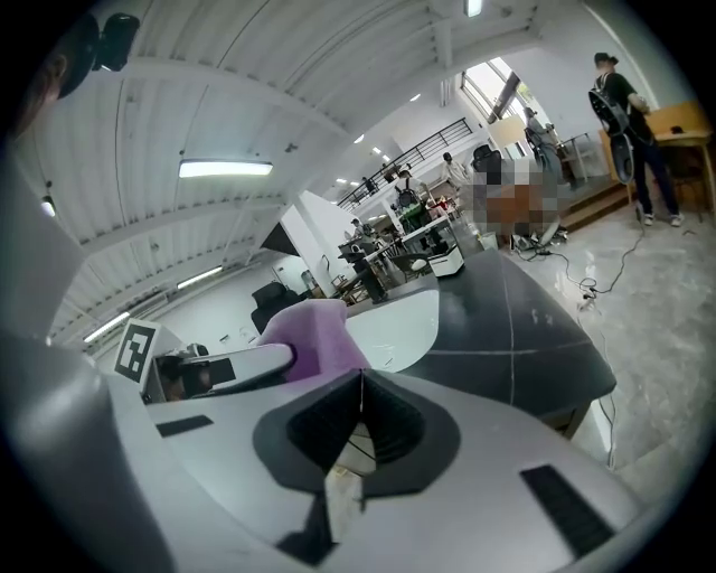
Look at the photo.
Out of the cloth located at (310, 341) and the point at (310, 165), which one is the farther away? That would be the point at (310, 165).
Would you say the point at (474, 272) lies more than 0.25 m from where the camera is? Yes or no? Yes.
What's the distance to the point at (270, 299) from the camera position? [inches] 58.3 in, roughly.
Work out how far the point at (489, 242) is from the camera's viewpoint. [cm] About 202.4 cm.
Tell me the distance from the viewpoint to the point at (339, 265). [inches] About 133.2 in from the camera.
